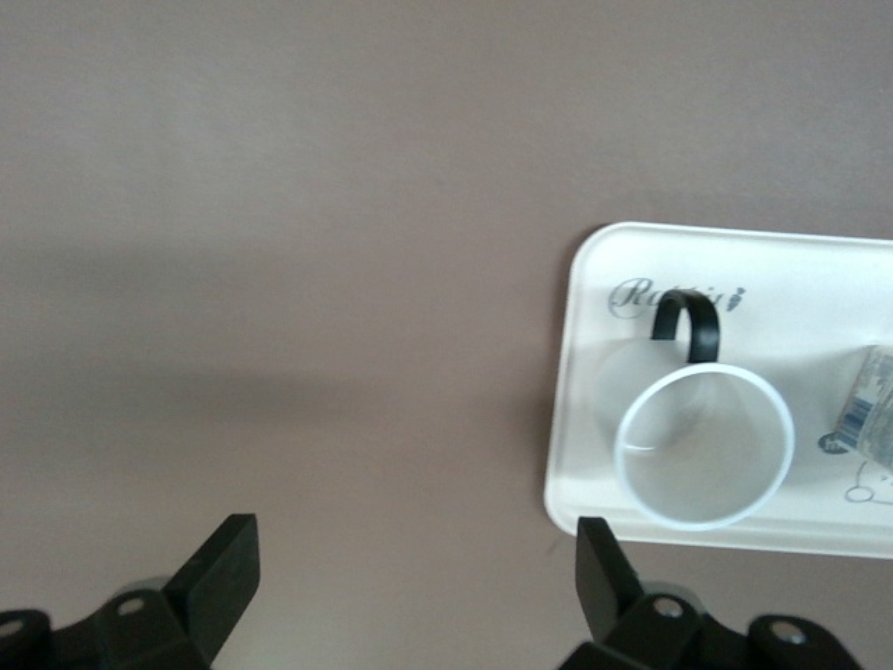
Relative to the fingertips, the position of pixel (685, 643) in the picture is lower.
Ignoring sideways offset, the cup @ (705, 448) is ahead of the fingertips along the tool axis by 18 centimeters.
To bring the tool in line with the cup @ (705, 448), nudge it right.
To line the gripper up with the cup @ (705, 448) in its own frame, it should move 17 centimeters right and 2 centimeters down.
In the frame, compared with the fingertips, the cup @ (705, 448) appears higher.
